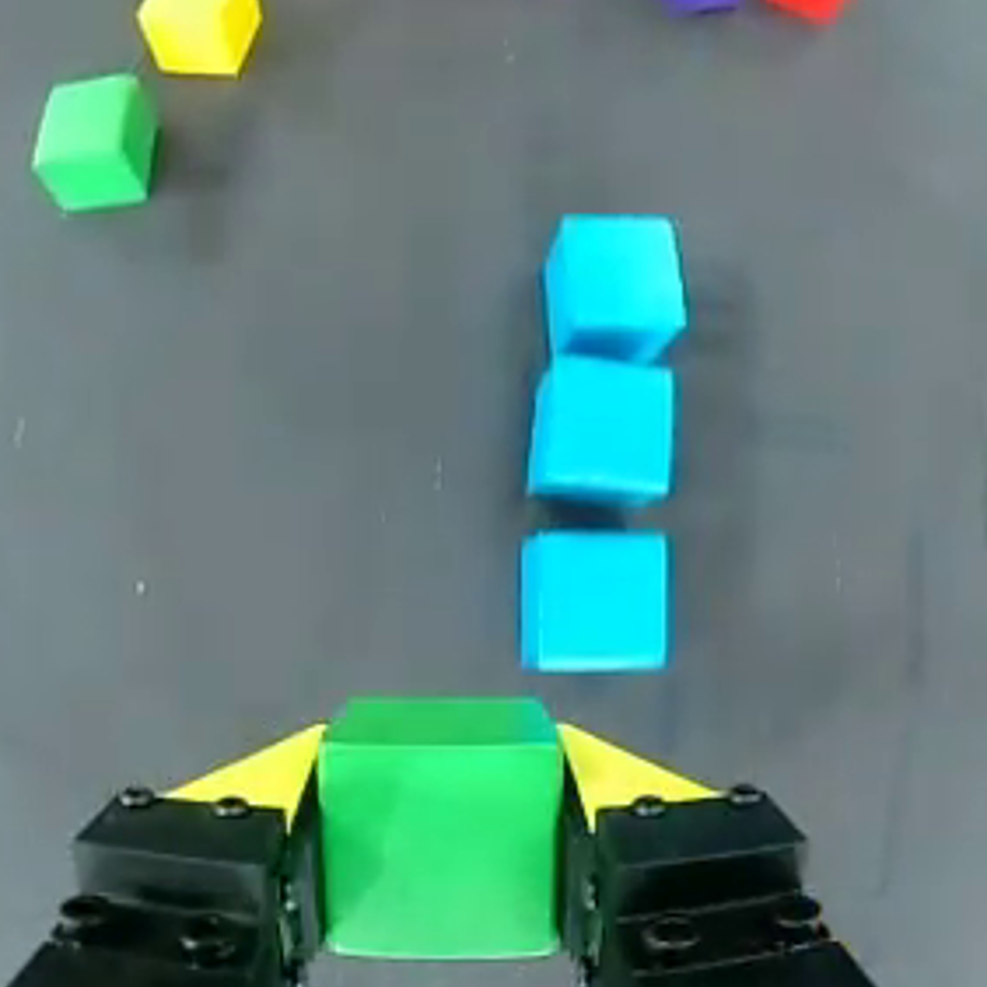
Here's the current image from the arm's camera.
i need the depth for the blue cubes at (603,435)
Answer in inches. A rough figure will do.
7 in.

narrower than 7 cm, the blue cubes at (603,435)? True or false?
True.

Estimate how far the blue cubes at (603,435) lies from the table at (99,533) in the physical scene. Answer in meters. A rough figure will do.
0.14 m.

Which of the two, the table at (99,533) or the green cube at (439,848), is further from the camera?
The table.

